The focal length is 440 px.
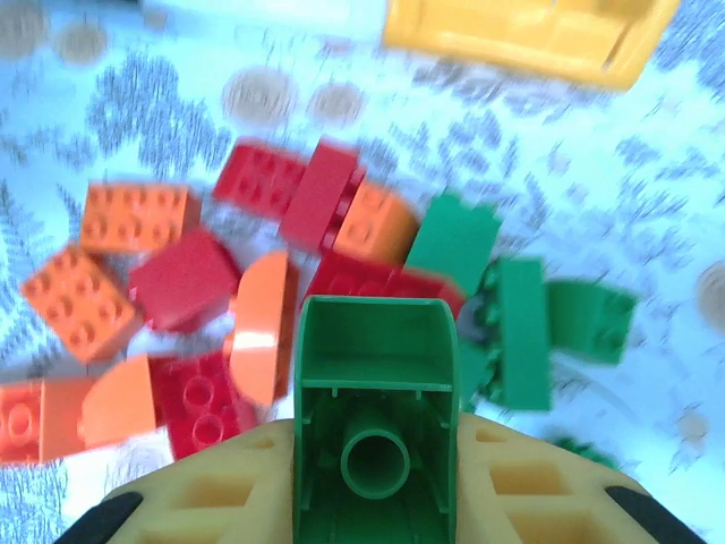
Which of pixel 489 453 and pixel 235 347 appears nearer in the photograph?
pixel 489 453

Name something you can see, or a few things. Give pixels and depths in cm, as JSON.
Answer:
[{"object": "small green hard-plastic brick", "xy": [374, 374], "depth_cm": 8.5}]

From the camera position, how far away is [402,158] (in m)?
0.228

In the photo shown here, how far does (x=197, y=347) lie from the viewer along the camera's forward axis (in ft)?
0.691

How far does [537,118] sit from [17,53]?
286mm

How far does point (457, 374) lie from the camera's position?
0.079m

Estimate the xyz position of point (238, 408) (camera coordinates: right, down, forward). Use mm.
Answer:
(-53, 57, 183)

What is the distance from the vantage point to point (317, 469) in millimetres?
88

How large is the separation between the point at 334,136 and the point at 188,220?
85mm

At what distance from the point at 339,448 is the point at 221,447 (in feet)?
0.081

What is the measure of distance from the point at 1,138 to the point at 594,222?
312 millimetres

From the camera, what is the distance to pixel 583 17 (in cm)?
19.2

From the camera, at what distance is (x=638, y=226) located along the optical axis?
220 mm

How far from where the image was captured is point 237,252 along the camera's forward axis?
0.219 meters

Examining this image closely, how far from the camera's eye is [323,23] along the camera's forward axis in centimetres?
21.2

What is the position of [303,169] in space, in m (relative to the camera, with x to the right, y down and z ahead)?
(-0.029, -0.047, 0.202)

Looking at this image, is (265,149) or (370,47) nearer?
(265,149)

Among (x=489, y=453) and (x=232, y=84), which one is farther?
(x=232, y=84)
